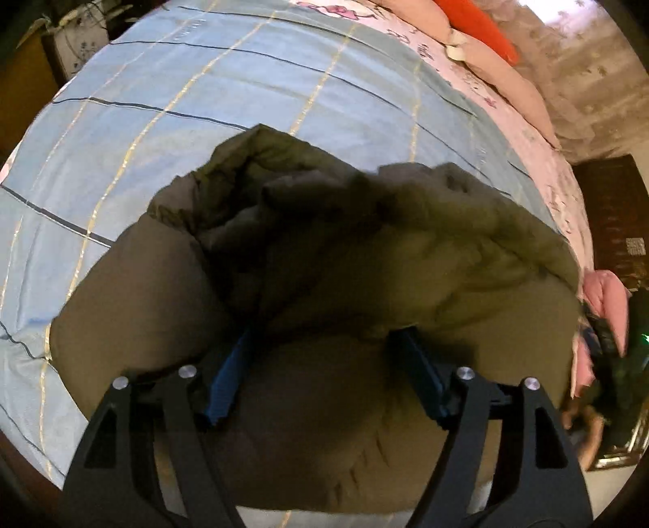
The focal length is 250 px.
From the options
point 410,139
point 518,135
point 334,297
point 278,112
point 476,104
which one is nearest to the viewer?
point 334,297

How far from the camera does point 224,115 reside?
22.2 cm

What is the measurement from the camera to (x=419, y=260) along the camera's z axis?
4.37 inches

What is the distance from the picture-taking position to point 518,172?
438 millimetres

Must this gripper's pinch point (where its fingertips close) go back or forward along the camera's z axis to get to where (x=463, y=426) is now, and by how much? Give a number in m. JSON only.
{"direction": "back", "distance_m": 0.082}

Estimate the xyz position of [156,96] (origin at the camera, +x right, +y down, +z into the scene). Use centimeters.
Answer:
(-20.2, -19.6, 20.0)

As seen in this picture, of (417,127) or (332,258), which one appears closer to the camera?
(332,258)

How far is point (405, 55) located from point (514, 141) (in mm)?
411

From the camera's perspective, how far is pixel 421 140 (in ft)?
1.061

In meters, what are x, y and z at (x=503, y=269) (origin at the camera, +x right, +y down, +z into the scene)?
(0.105, 0.006, 0.118)

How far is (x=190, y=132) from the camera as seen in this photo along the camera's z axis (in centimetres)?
20.6

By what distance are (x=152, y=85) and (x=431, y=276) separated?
365mm

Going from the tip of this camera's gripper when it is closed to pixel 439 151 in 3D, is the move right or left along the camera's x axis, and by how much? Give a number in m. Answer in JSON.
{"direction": "right", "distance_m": 0.180}

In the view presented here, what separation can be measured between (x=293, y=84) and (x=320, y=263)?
0.274m

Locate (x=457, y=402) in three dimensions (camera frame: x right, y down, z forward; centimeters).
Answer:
(4.3, 4.6, 6.2)

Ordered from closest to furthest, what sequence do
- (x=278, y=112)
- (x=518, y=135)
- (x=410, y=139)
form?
(x=278, y=112) < (x=410, y=139) < (x=518, y=135)

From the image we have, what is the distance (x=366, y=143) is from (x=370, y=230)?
20.3 cm

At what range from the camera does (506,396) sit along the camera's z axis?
2.40 inches

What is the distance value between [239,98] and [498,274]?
11.87 inches

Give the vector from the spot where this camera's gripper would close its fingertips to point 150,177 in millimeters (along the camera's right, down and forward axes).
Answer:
(-164, -111, 53)

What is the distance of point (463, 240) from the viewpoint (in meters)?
0.117

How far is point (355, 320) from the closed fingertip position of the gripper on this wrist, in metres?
0.025

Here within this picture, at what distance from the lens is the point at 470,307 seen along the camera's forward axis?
0.116 metres

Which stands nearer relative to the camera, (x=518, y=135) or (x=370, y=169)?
(x=370, y=169)

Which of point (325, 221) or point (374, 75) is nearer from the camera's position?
point (325, 221)

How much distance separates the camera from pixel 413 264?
110 mm

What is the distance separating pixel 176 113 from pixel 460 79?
71.0cm
